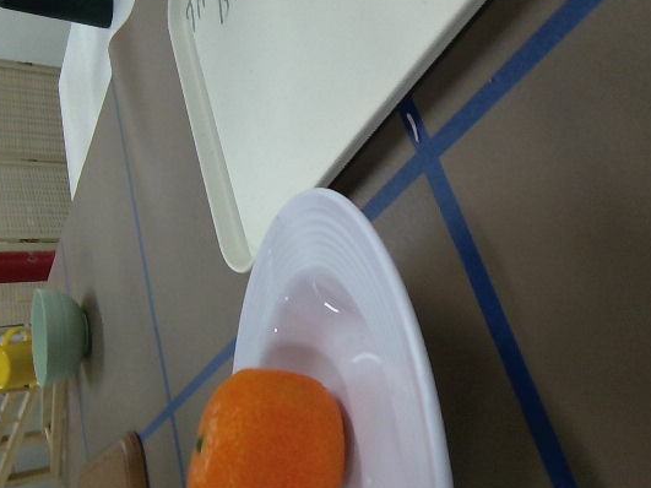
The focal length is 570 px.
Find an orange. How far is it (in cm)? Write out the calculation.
Location: (267, 464)
Edges: (194, 449), (343, 449)
Apparent span = 343 − 194 = 149 px
Actual span ≈ 5.7 cm
Distance = focal length × actual span / apparent span = 570 × 5.7 / 149 = 21.8 cm
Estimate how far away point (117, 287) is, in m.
0.668
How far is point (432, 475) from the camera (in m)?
0.118
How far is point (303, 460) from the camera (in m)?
0.214
